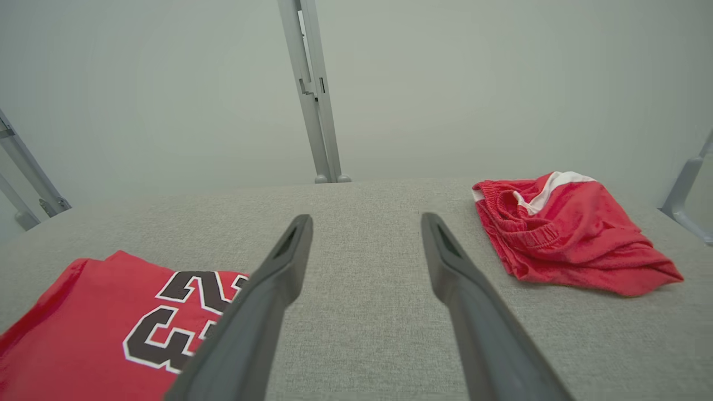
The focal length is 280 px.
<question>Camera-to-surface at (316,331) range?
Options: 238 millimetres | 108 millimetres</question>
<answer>238 millimetres</answer>
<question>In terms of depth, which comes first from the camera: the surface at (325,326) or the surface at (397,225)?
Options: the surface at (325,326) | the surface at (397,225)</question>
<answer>the surface at (325,326)</answer>
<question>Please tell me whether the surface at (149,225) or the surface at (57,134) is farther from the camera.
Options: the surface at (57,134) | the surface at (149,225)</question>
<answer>the surface at (57,134)</answer>
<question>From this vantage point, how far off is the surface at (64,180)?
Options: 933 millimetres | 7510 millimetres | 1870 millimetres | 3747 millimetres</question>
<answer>933 millimetres</answer>
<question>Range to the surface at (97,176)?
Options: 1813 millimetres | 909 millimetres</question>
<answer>909 millimetres</answer>
